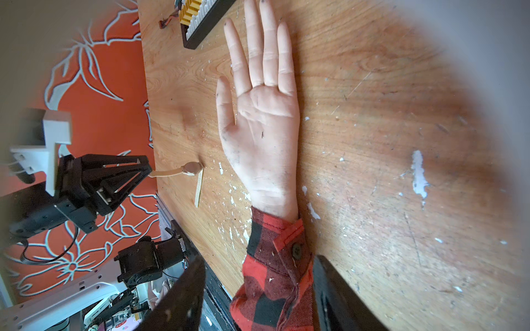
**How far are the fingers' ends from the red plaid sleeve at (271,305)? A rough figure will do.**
I'd put it at 4in.

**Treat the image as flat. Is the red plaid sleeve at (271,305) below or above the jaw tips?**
The red plaid sleeve at (271,305) appears below the jaw tips in the image.

